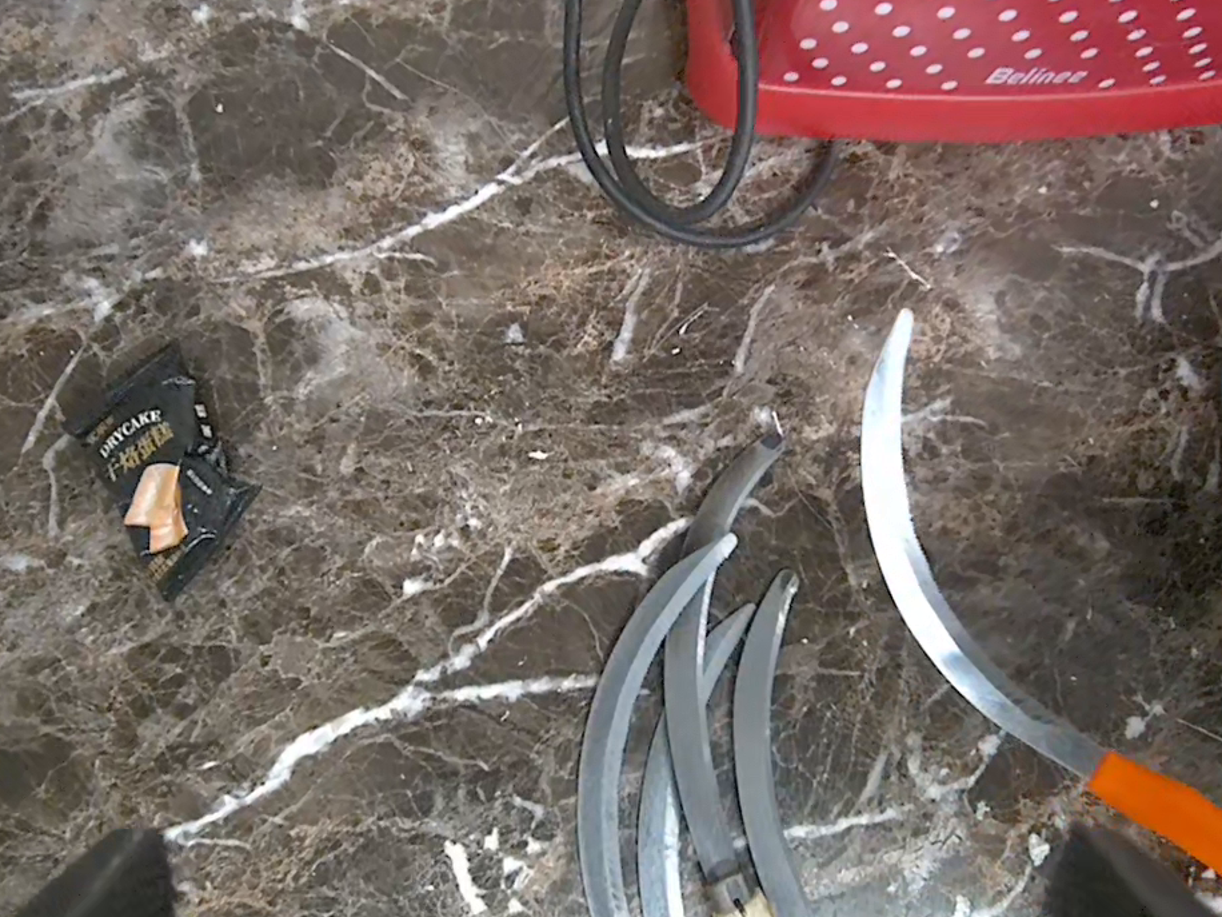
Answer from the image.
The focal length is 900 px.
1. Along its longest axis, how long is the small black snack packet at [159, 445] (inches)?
2.9
